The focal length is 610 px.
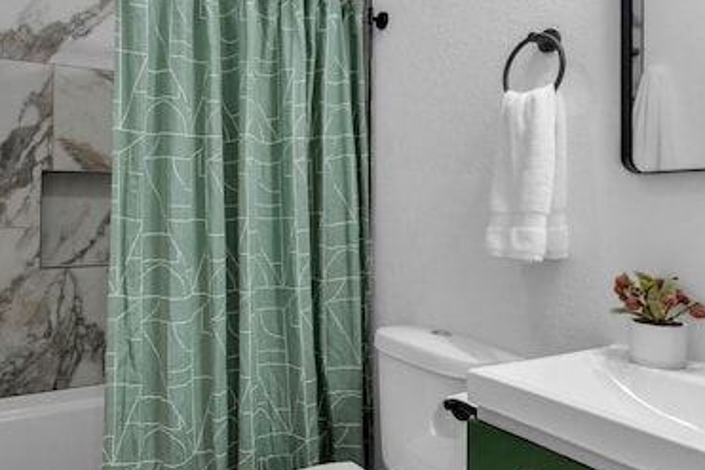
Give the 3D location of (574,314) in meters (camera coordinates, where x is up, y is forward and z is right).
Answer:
(-0.18, 1.44, 0.50)

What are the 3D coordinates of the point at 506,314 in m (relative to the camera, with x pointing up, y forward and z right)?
(-0.20, 1.61, 0.39)

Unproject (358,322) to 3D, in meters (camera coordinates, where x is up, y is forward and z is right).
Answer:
(-0.29, 2.03, 0.01)

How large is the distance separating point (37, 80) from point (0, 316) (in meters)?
0.91

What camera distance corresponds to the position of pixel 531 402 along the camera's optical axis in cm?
103

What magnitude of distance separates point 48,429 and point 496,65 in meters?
2.00

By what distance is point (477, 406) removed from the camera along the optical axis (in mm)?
1149

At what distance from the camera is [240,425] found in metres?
1.81

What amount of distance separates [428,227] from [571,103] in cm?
57

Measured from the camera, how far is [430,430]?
1576mm

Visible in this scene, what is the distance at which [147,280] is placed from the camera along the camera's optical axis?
168 centimetres

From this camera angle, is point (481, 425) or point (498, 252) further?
point (498, 252)

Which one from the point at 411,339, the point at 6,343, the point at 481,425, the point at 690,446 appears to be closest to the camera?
the point at 690,446

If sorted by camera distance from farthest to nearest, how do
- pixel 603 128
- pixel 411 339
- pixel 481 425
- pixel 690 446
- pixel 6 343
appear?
1. pixel 6 343
2. pixel 411 339
3. pixel 603 128
4. pixel 481 425
5. pixel 690 446

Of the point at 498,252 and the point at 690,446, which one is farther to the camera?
the point at 498,252

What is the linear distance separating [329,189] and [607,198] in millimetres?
869

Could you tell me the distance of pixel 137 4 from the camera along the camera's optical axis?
1.64 metres

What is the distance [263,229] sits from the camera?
1.88 metres

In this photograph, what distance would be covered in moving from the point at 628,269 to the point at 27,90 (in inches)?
83.5

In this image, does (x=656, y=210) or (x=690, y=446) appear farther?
(x=656, y=210)

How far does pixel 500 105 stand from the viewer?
63.2 inches

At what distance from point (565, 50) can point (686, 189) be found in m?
0.42

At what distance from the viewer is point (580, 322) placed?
1.43 meters
